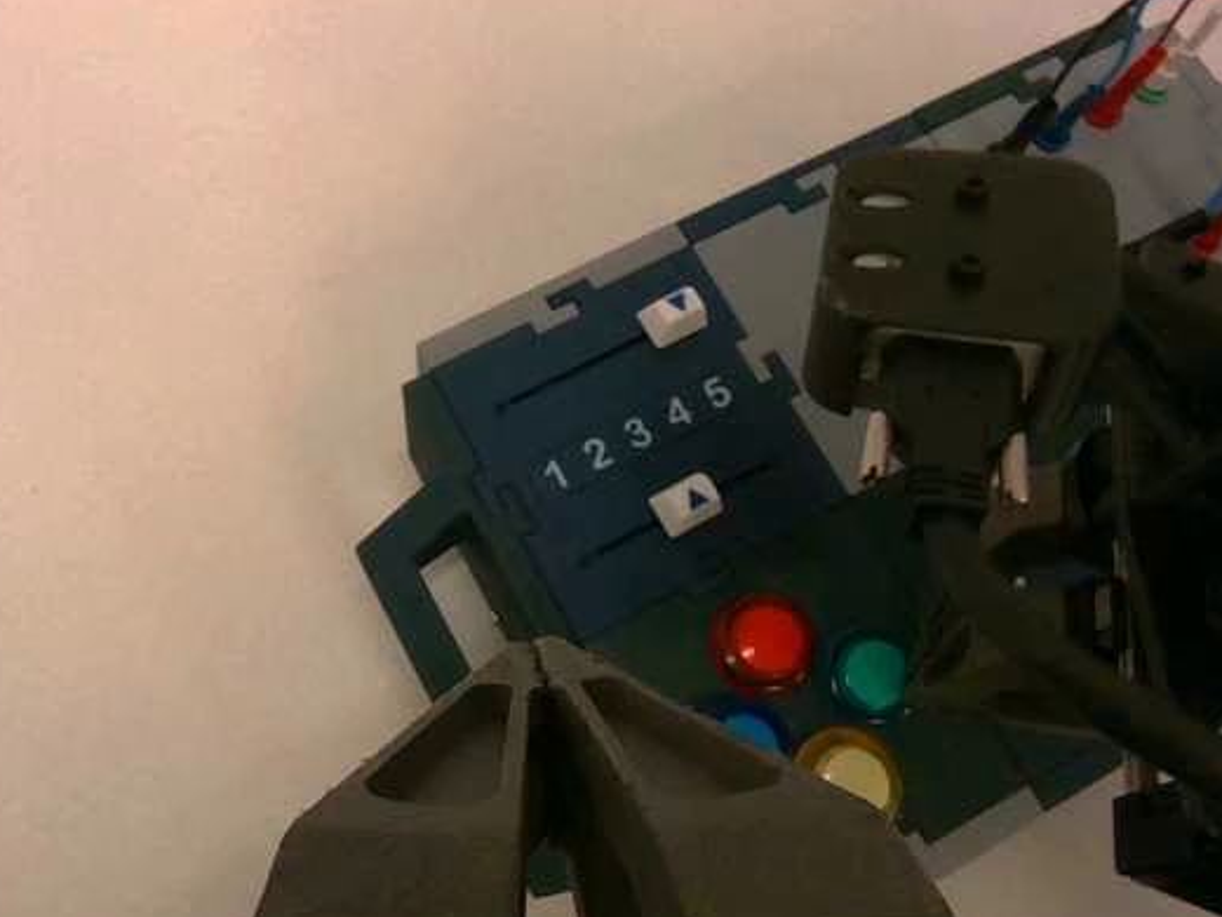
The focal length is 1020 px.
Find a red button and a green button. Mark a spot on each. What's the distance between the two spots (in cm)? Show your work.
Red button: pixel (760, 638), depth: about 31.3 cm
Green button: pixel (870, 673), depth: about 31.3 cm
Gap in the image plane: about 3.6 cm
Depth gap = 31.3 - 31.3 = 0.0 cm
Distance = sqrt(gap in the image plane^2 + depth gap^2) = sqrt(3.6^2 + 0.0^2) = 3.6 cm
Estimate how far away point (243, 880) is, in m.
0.352
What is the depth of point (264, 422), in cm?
38.8
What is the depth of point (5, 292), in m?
0.398
